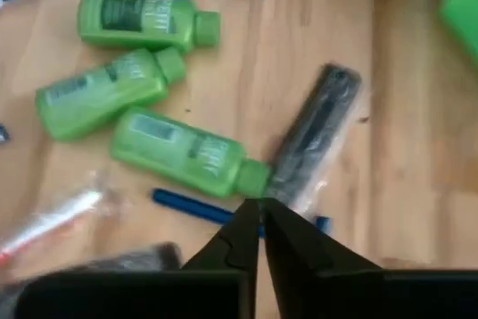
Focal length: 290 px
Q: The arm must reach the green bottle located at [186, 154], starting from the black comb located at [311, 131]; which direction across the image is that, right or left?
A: Left.
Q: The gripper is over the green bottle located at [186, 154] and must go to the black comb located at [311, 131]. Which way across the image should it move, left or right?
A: Right.
